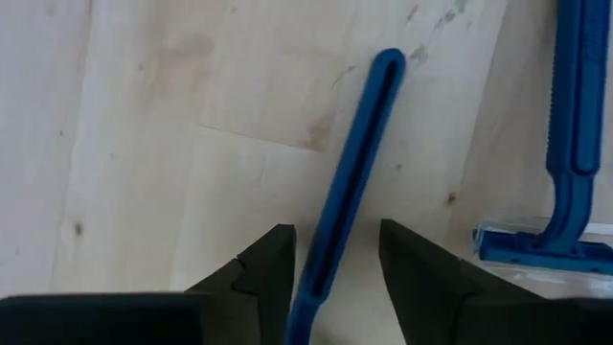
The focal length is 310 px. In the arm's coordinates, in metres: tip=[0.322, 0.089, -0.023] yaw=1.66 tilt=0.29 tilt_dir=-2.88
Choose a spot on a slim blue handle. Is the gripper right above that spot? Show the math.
Slim blue handle: pixel (350, 182)
Going straight down, the gripper lands at: (337, 229)
Gap right in the image ≈ 0.003 m
Gap up in the image ≈ 0.018 m
Image right, in the arm's axes = (cos(yaw), sin(yaw)) = (cos(1.66), sin(1.66)) = (-0.089, 0.996)
Image up, in the arm's axes = (-sin(yaw), cos(yaw)) = (-0.996, -0.089)
Move = gap right * image right + gap up * image up = 0.003 * (-0.089, 0.996) + 0.018 * (-0.996, -0.089) = (-0.018, 0.001) m
New position = tip + move = (0.322, 0.089) + (-0.018, 0.001) = (0.304, 0.090) m
Length of the move = sqrt((-0.018)^2 + 0.001^2) = 0.018 m
Lined up (within 0.02 m)? 0.018 < 0.02, so yes
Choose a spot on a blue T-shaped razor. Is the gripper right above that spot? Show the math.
Blue T-shaped razor: pixel (564, 143)
Going straight down, the gripper lands at: (337, 229)
Gap right in the image ≈ 0.055 m
Gap up in the image ≈ 0.029 m
Image right, in the arm's axes = (cos(yaw), sin(yaw)) = (cos(1.66), sin(1.66)) = (-0.089, 0.996)
Image up, in the arm's axes = (-sin(yaw), cos(yaw)) = (-0.996, -0.089)
Move = gap right * image right + gap up * image up = 0.055 * (-0.089, 0.996) + 0.029 * (-0.996, -0.089) = (-0.034, 0.052) m
New position = tip + move = (0.322, 0.089) + (-0.034, 0.052) = (0.288, 0.141) m
Length of the move = sqrt((-0.034)^2 + 0.052^2) = 0.062 m
Lined up (within 0.02 m)? 0.062 >= 0.02, so no
